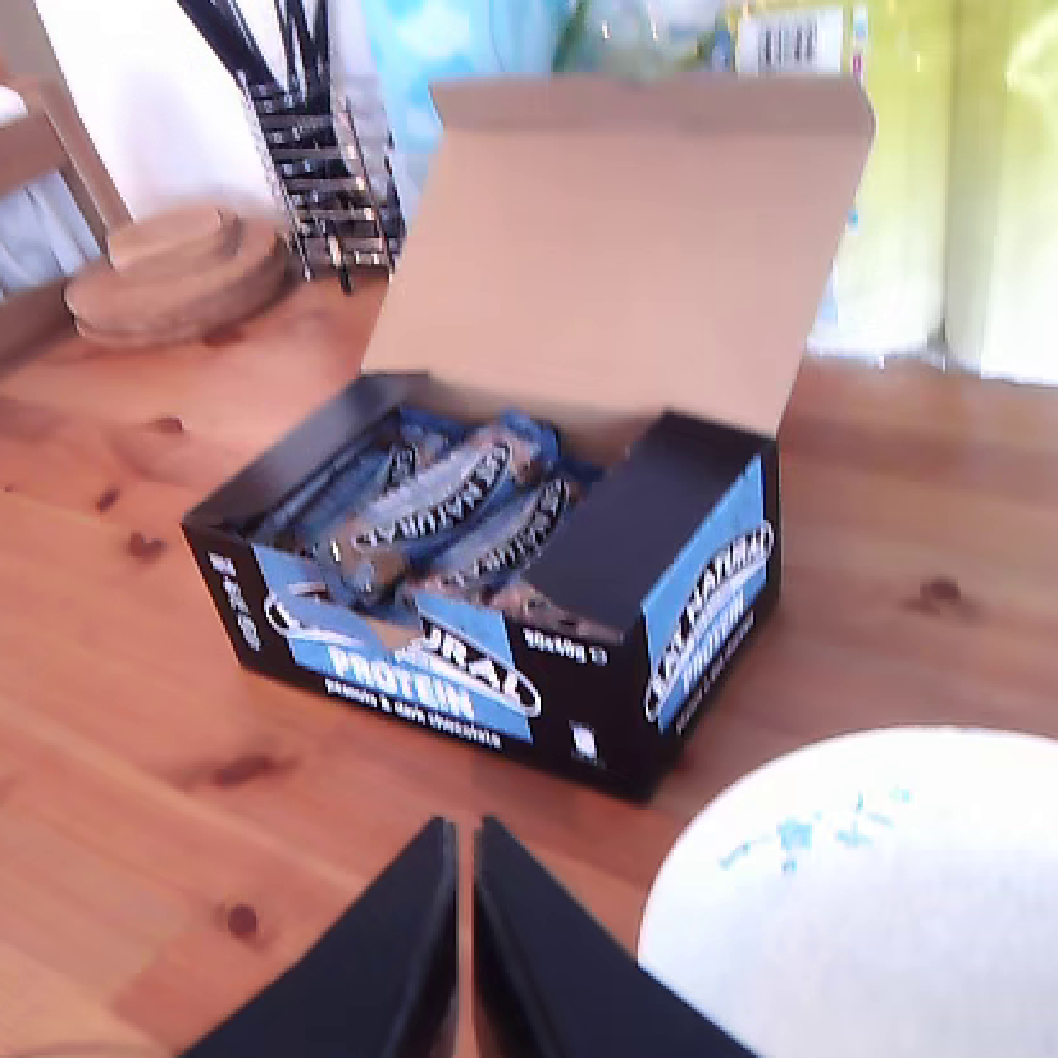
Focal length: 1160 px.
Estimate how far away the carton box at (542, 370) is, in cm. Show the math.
True size ≈ 29.9 cm
Opposite edges: (424, 727), (638, 85)
Size in pixels = √((638 − 424)² + (727 − 85)²) = 677 px
Depth = focal length × true size ÷ size in pixels = 1160 × 29.9 ÷ 677 = 51.2 cm
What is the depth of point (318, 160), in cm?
89.0
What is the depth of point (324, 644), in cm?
51.1
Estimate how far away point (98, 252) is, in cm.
105.4
